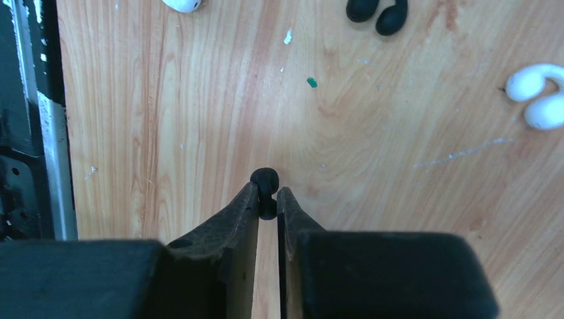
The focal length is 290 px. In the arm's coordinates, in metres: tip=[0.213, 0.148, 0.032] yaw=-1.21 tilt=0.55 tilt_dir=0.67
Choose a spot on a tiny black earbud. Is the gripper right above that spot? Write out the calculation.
Tiny black earbud: at (265, 179)
Going straight down, the gripper lands at: (276, 175)
Gap right in the image ≈ -0.002 m
Gap up in the image ≈ 0.005 m
Image right, in the arm's axes = (cos(yaw), sin(yaw)) = (cos(-1.21), sin(-1.21)) = (0.353, -0.936)
Image up, in the arm's axes = (-sin(yaw), cos(yaw)) = (0.936, 0.353)
Move = gap right × image right + gap up × image up = -0.002 × (0.353, -0.936) + 0.005 × (0.936, 0.353) = (0.004, 0.004) m
Target = tip + move = (0.213, 0.148) + (0.004, 0.004) = (0.217, 0.152) m
Distance to move = √(0.004² + 0.004²) = 0.006 m
Lined up (within 0.02 m)? 0.006 < 0.02, so yes
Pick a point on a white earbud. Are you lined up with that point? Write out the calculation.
White earbud: at (540, 103)
Going straight down, the gripper lands at: (276, 175)
Gap right in the image ≈ 0.116 m
Gap up in the image ≈ 0.048 m
Image right, in the arm's axes = (cos(yaw), sin(yaw)) = (cos(-1.21), sin(-1.21)) = (0.353, -0.936)
Image up, in the arm's axes = (-sin(yaw), cos(yaw)) = (0.936, 0.353)
Move = gap right × image right + gap up × image up = 0.116 × (0.353, -0.936) + 0.048 × (0.936, 0.353) = (0.086, -0.092) m
Target = tip + move = (0.213, 0.148) + (0.086, -0.092) = (0.299, 0.056) m
Distance to move = √(0.086² + (-0.092)²) = 0.126 m
Lined up (within 0.02 m)? 0.126 ≥ 0.02, so no
